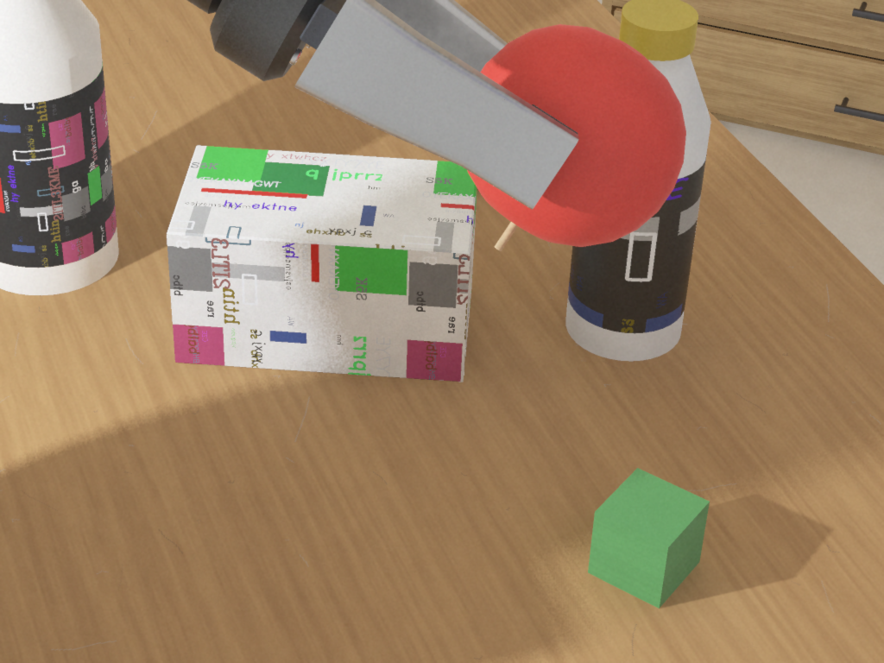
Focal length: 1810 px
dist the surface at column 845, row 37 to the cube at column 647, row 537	197 cm
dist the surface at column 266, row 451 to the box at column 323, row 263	8 cm
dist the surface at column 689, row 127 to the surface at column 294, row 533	22 cm
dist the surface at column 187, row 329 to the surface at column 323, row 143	19 cm
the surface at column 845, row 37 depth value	250 cm
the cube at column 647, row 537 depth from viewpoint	65 cm
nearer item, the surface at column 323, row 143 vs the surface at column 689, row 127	The surface at column 689, row 127
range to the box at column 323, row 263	73 cm
